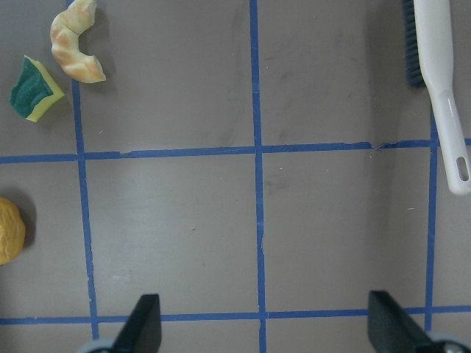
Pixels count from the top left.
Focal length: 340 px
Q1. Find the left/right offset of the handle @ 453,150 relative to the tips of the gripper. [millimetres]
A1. right: 233 millimetres

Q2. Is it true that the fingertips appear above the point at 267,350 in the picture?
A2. yes

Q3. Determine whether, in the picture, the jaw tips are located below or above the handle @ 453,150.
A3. below

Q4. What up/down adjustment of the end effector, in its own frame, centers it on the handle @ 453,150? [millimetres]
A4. up: 67 millimetres

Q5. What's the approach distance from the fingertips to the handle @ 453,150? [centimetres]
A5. 23.1 centimetres

